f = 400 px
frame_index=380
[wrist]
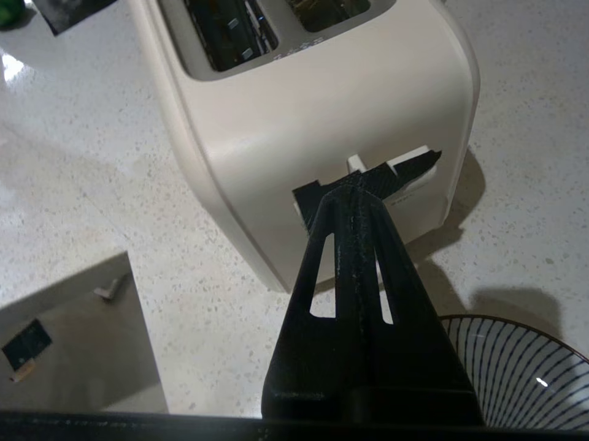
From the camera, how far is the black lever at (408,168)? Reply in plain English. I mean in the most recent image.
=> The camera sees the black lever at (408,168) at a depth of 16.7 cm.
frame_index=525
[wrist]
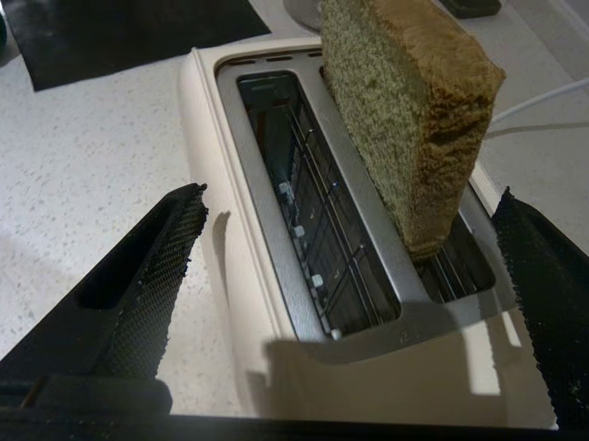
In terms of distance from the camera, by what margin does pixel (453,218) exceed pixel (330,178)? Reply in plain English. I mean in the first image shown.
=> The extra depth of pixel (453,218) over pixel (330,178) is 13.3 cm.
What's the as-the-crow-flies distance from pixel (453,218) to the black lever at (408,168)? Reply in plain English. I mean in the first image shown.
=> In the real scene, pixel (453,218) and the black lever at (408,168) are separated by 14.9 cm, point to point.
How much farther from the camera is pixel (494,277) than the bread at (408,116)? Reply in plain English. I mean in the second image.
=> The depth of pixel (494,277) exceeds that of the bread at (408,116) by 3.7 cm.
